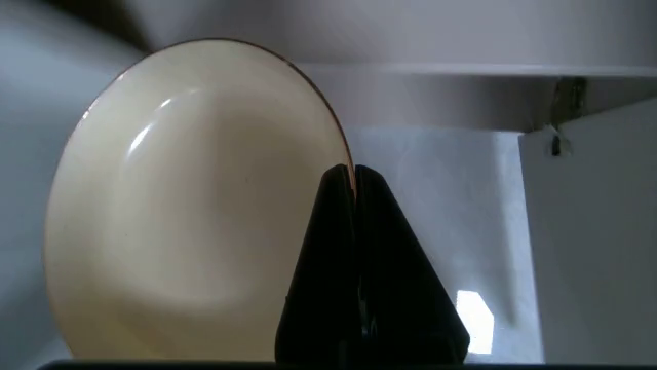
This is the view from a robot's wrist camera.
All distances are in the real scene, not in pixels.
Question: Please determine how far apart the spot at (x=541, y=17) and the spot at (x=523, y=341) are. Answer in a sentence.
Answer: I get 64.5 cm.

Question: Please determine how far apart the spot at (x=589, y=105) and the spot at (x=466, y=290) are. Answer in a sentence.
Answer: I get 42.8 cm.

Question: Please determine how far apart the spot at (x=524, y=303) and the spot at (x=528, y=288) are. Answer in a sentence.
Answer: I get 3.2 cm.

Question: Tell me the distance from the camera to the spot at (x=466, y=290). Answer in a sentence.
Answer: It's about 67.2 cm away.

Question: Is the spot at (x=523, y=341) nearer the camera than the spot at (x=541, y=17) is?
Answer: no

